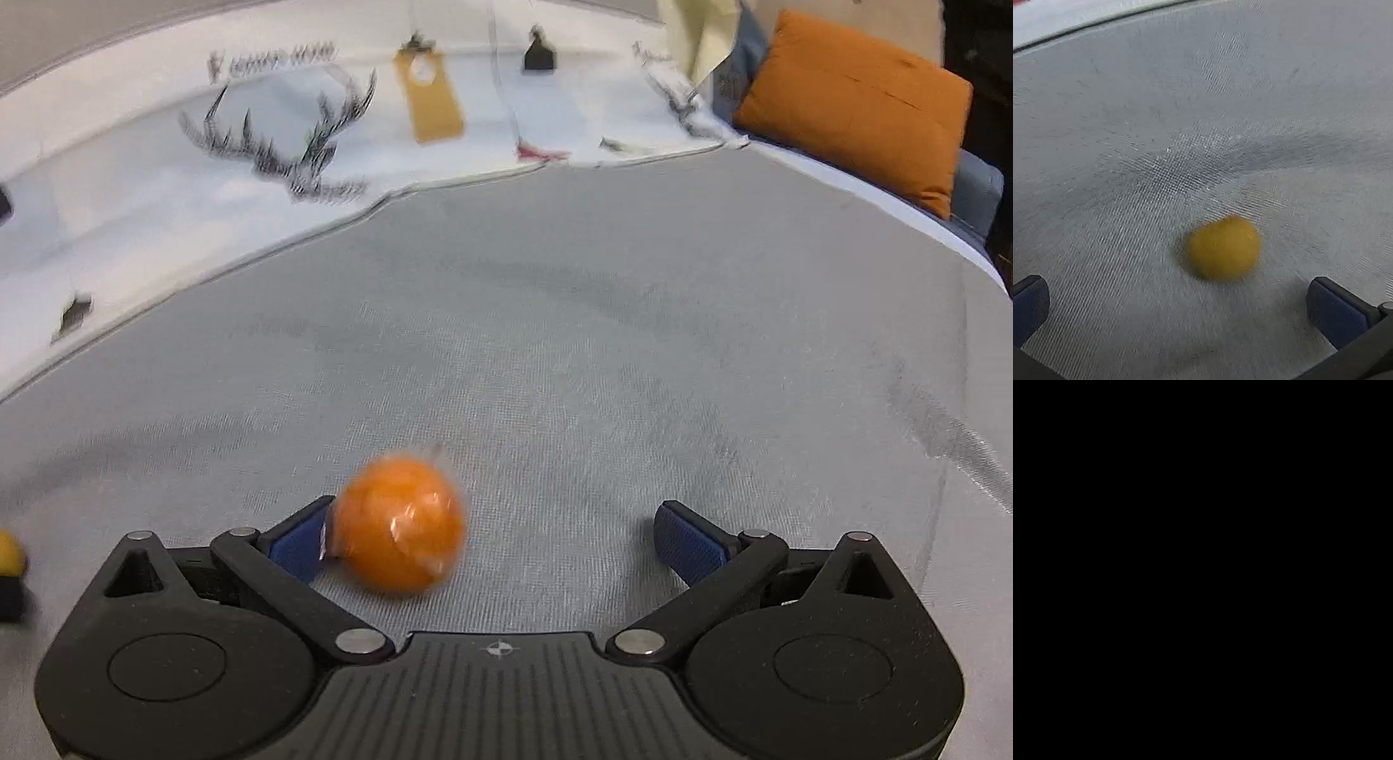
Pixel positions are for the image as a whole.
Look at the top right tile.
Seen from the camera, of the small yellow fruit at pixel (1224, 249) and the grey cloth at pixel (1299, 94) the further one is the grey cloth.
The physical width of the small yellow fruit at pixel (1224, 249) comes out to 3 centimetres.
